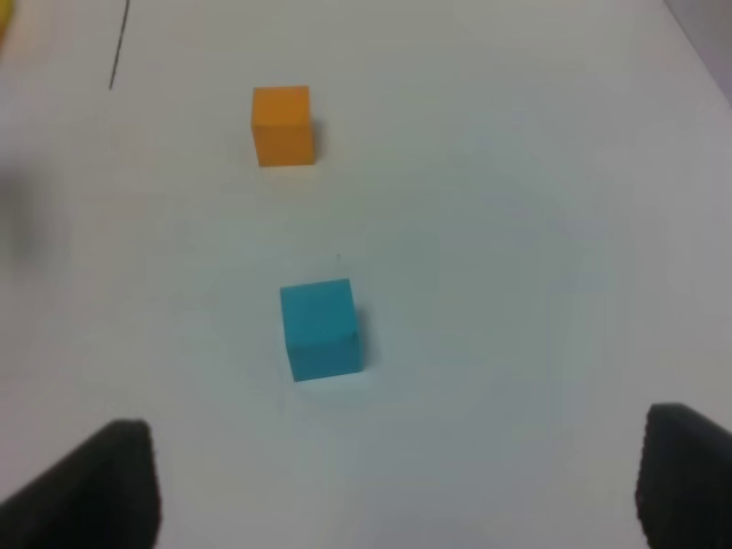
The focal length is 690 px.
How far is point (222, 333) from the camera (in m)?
0.41
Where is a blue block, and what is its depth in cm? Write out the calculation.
Position in the image: (318, 311)
Edges: (284, 335), (357, 324)
Apparent size = √((357 − 284)² + (335 − 324)²) = 74 px
Actual size ≈ 3.8 cm
Depth = focal length × actual size ÷ apparent size = 690 × 3.8 ÷ 74 = 35.4 cm
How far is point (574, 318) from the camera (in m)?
0.42
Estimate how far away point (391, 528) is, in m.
0.34
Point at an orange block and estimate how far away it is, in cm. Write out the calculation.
Position in the image: (280, 109)
Edges: (280, 87), (284, 165)
Apparent size = √((284 − 280)² + (165 − 87)²) = 78 px
Actual size ≈ 5.4 cm
Depth = focal length × actual size ÷ apparent size = 690 × 5.4 ÷ 78 = 47.8 cm
